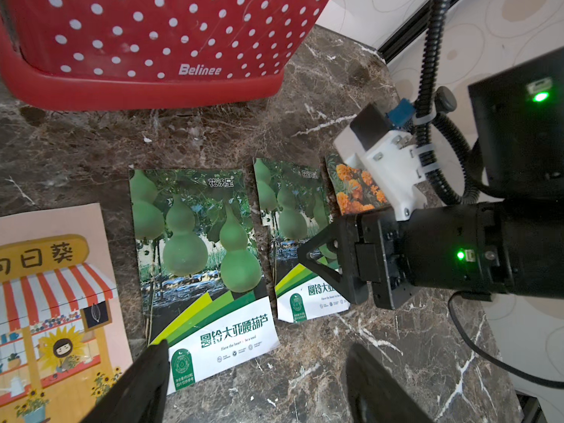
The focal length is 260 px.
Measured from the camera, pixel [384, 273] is 187 mm away.
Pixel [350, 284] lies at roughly 209 mm from the camera.
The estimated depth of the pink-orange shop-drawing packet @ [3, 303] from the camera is 144 mm.
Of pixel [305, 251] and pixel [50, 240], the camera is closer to pixel [50, 240].
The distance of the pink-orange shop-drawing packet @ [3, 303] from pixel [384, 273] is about 252 mm.
